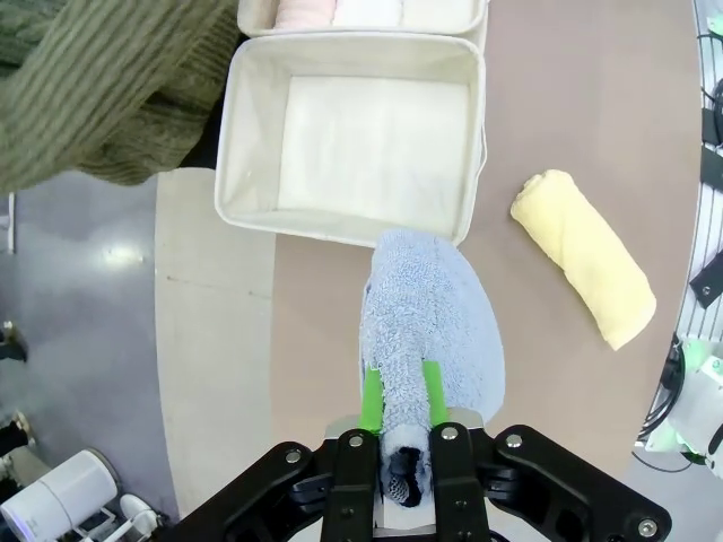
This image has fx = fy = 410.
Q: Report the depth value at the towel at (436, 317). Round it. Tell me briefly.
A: 7 in from the camera.
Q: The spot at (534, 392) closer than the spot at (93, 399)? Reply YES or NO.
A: YES.
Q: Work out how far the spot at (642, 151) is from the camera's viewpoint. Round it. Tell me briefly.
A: 17 in from the camera.
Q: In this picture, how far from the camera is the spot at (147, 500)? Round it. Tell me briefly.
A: Estimated at 86 in.
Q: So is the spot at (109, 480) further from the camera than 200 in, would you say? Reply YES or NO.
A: NO.
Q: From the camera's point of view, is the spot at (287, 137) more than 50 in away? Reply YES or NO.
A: NO.
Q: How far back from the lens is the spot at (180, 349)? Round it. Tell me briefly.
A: Around 70 in.
